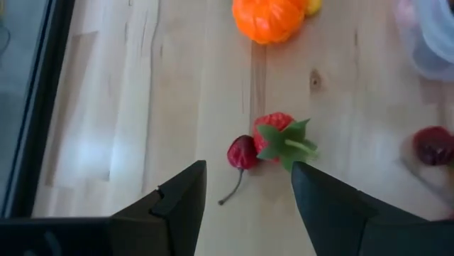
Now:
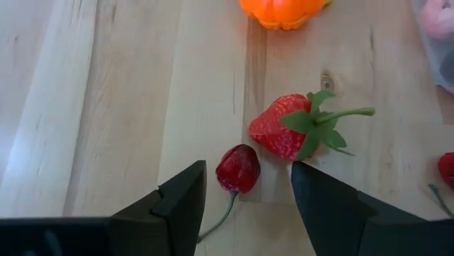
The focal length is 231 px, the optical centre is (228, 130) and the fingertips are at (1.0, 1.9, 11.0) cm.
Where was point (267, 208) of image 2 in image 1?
[269, 180]
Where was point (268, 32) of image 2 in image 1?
[267, 46]
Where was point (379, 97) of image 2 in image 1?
[361, 87]
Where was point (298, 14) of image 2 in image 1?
[279, 32]
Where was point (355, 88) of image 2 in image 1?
[340, 82]
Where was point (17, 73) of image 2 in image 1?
[111, 102]
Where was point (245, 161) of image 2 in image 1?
[245, 146]
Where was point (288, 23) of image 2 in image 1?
[275, 40]
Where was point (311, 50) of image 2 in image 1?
[302, 54]
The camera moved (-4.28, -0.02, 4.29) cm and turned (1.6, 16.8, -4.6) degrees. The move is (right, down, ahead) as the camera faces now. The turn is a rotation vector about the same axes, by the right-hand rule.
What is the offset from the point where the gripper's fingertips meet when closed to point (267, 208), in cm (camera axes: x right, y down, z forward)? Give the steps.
Match in image 1: (269, 180)
Lens distortion: small
Corrected for the turn = (269, 180) rotated by (-1.6, -16.8, 4.6) degrees = (196, 187)
Disparity in x = 196 - 267 = -71 px
Pixels from centre = 196 - 228 = -32 px
Depth = (focal length * move right - pixels from centre * move ahead) / disparity = (231 * (-4.28) - (-32) * 4.29) / (-71) = (-988.68 - (-137.28)) / (-71) = -851.4 / (-71) = 12.0 cm
Right of the camera = (x - centre x) * depth / focal length = (267 - 228) * 12.0 / 231 = 2.0 cm
Down from the camera = (y - centre y) * depth / focal length = (208 - 130) * 12.0 / 231 = 4.1 cm
Offset = (right, down, depth) - fingertips = (2.0, 4.1, 12.0) - (1.0, 1.9, 11.0) = (1.0, 2.2, 1.0) cm
Would closing now pinch that exact spot? no
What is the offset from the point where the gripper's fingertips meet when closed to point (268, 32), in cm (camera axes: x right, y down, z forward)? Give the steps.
Match in image 1: (267, 46)
Lens distortion: small
Corrected for the turn = (267, 46) rotated by (-1.6, -16.8, 4.6) degrees = (205, 55)
Disparity in x = 205 - 268 = -63 px
Pixels from centre = 205 - 228 = -23 px
Depth = (focal length * move right - pixels from centre * move ahead) / disparity = (231 * (-4.28) - (-23) * 4.29) / (-63) = (-988.68 - (-98.67)) / (-63) = -890.01 / (-63) = 14.1 cm
Right of the camera = (x - centre x) * depth / focal length = (268 - 228) * 14.1 / 231 = 2.4 cm
Down from the camera = (y - centre y) * depth / focal length = (32 - 130) * 14.1 / 231 = -6.0 cm
Offset = (right, down, depth) - fingertips = (2.4, -6.0, 14.1) - (1.0, 1.9, 11.0) = (1.4, -7.9, 3.1) cm
Would closing now pinch that exact spot? no
